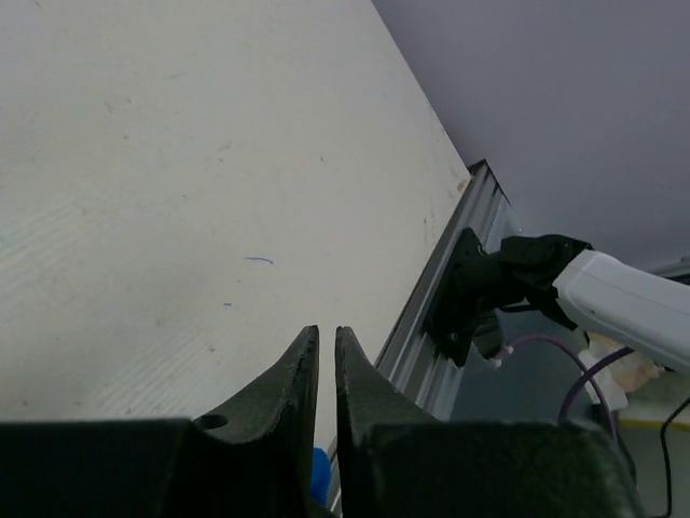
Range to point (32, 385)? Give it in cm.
The camera is 18.9 centimeters from point (32, 385).
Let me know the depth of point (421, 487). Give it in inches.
1.2 inches or so.
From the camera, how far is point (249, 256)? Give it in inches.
The depth is 11.9 inches.
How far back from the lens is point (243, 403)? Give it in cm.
Approximately 8.3 centimeters.
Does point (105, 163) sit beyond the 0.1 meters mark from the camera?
yes
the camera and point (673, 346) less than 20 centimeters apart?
no
